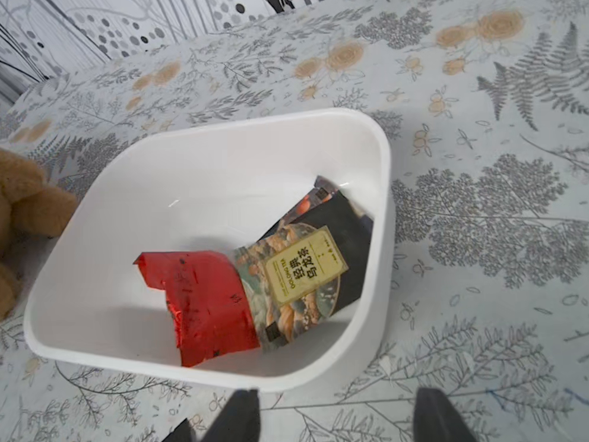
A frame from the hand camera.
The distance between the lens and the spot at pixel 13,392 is 35.4cm.
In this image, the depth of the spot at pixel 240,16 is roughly 52.7cm.
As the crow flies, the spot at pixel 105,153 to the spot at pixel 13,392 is 24.3cm.
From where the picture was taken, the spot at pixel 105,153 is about 49.1cm away.
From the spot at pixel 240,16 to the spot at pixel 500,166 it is 40.9cm.
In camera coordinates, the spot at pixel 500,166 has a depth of 25.8cm.
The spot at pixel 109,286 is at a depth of 33.8cm.
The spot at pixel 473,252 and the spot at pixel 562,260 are 4.8cm apart.
